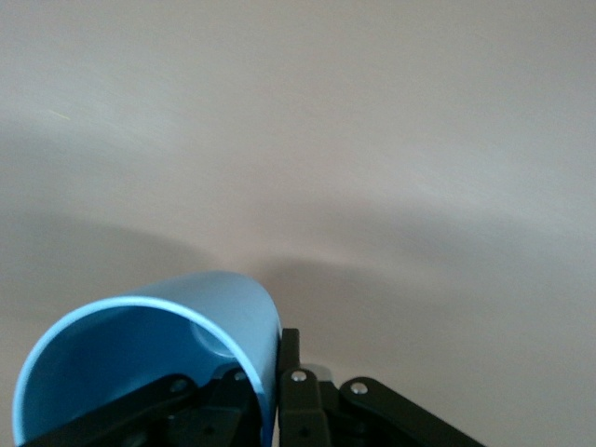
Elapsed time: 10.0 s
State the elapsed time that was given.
The elapsed time is 10.0 s.
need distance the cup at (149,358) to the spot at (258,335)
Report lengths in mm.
77
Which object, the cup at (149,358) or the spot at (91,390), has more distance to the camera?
cup at (149,358)
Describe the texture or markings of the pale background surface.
It looks smooth and plain, with soft shadows and faint shiny patches.
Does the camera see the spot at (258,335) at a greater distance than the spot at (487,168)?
no
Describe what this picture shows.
A black robotic gripper is holding a light blue cup tilted on its side, in front of a plain, pale surface with soft shadows.
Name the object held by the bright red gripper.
The gripper is black; it holds a cup.
